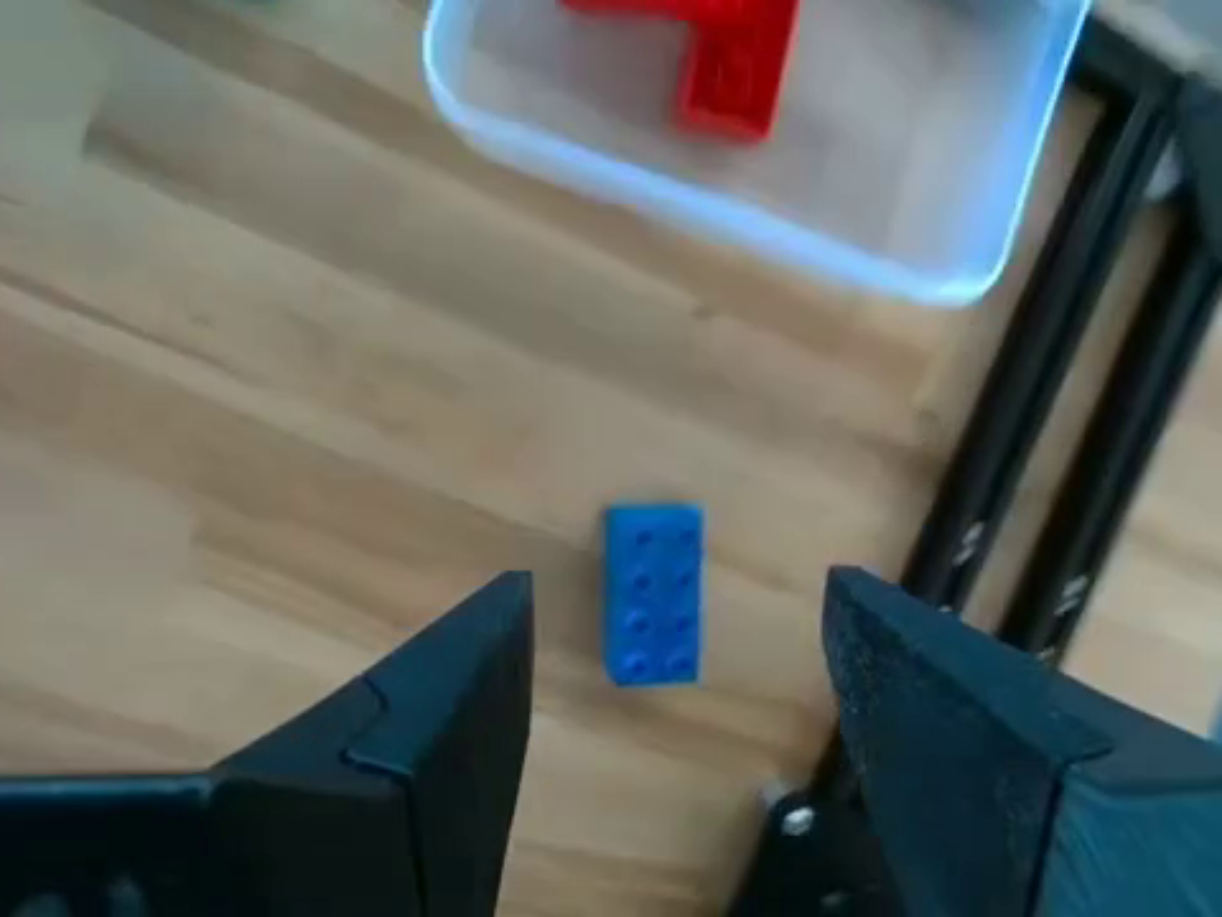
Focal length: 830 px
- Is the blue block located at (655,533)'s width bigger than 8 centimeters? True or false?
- False
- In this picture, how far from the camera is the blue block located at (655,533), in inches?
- 11.8 inches or so.
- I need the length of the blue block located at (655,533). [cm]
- 6.6 centimeters end to end.
